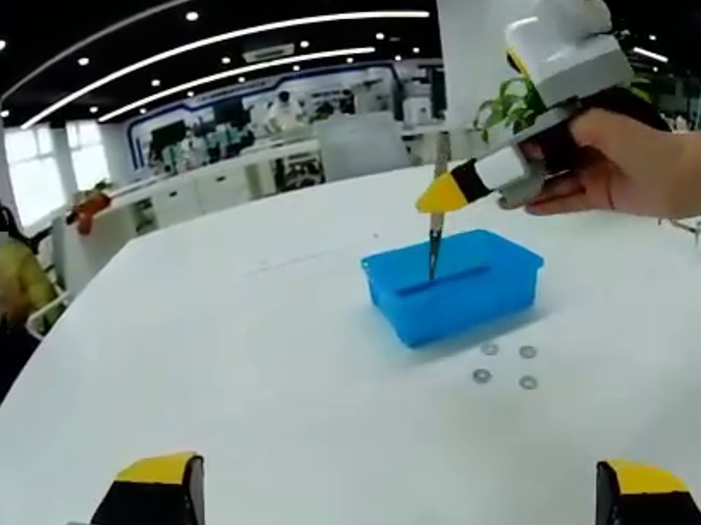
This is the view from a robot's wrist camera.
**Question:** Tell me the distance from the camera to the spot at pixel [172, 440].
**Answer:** 26.7 cm

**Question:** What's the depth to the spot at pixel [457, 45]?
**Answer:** 286.0 cm

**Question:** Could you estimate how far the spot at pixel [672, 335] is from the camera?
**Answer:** 24.9 cm

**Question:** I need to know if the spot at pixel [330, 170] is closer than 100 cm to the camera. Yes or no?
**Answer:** no

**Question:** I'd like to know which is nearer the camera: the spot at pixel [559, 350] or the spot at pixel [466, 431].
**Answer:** the spot at pixel [466, 431]

